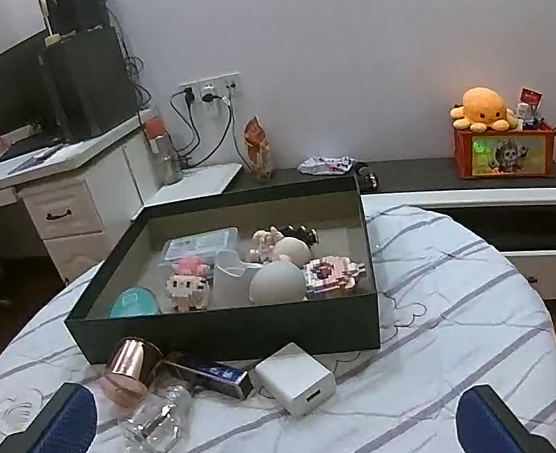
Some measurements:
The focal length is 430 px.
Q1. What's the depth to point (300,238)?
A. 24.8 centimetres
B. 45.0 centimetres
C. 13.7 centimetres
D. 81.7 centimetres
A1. B. 45.0 centimetres

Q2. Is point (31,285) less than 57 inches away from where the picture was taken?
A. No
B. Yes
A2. A. No

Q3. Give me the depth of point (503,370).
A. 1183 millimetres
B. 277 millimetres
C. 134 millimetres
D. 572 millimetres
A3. B. 277 millimetres

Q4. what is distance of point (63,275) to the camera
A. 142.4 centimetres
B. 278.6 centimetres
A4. A. 142.4 centimetres

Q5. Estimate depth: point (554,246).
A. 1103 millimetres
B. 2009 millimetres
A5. A. 1103 millimetres

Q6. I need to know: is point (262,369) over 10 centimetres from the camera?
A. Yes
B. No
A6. A. Yes

